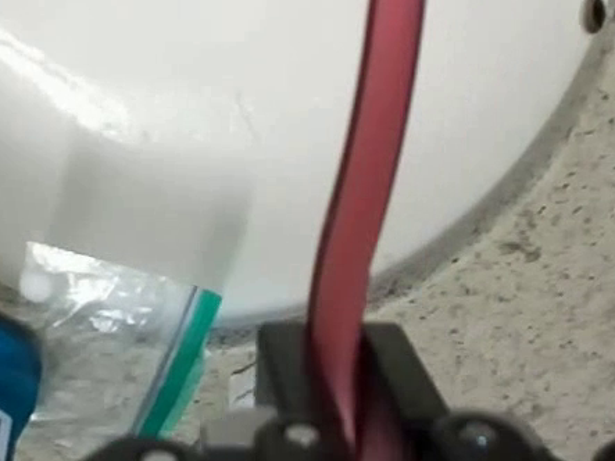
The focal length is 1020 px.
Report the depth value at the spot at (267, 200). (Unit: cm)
58.1 cm.
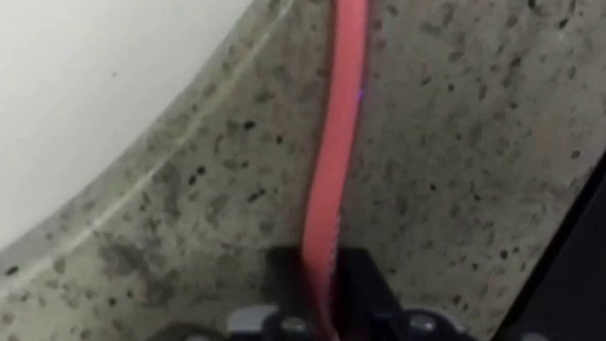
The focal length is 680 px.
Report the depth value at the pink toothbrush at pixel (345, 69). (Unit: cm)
16.2 cm.
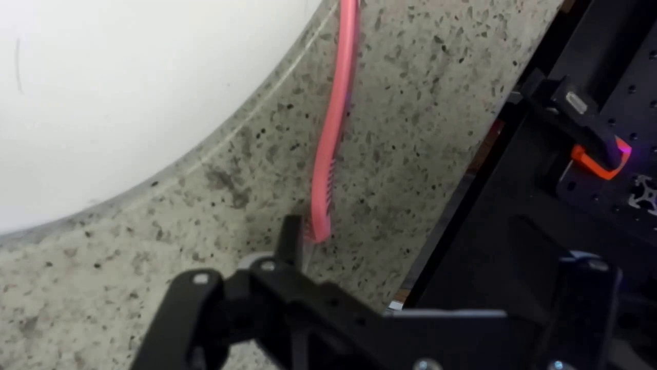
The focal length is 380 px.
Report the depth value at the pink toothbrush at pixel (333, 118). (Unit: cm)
16.5 cm.
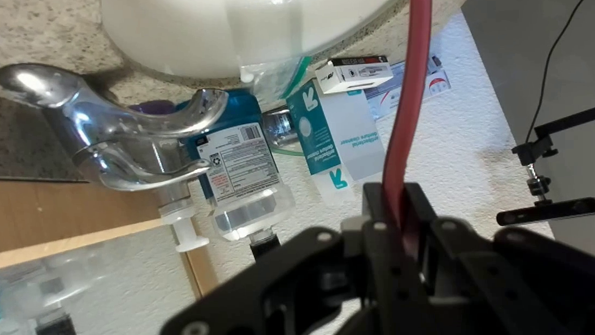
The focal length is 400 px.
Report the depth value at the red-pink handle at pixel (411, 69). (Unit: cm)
15.2 cm.
